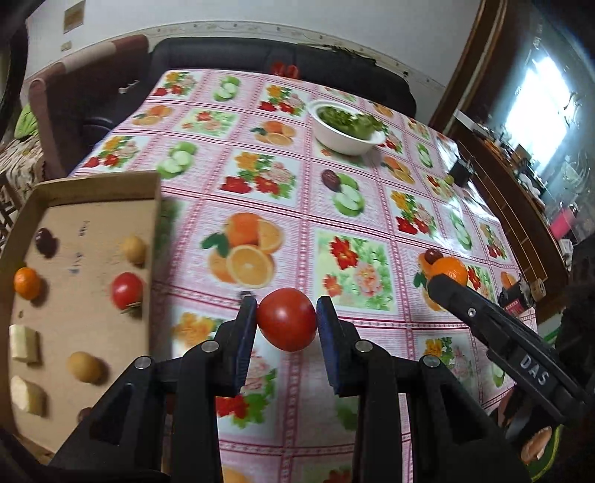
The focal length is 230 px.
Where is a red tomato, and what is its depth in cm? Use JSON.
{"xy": [285, 318], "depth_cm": 11.0}
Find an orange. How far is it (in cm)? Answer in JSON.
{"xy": [450, 269], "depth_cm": 13.3}
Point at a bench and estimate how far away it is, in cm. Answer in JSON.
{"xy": [208, 297], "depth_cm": 18.8}
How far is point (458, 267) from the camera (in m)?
0.132
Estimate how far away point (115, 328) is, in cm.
14.1
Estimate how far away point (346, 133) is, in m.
0.346
